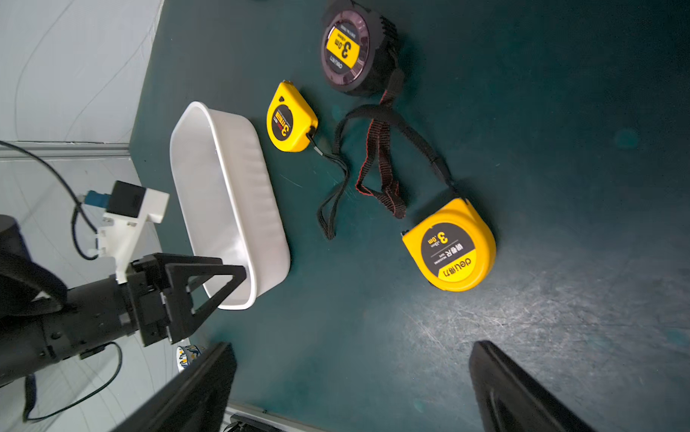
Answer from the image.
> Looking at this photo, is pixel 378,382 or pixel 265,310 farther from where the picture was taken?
Pixel 265,310.
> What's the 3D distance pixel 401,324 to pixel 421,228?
10.5 centimetres.
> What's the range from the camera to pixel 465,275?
17.5 centimetres.
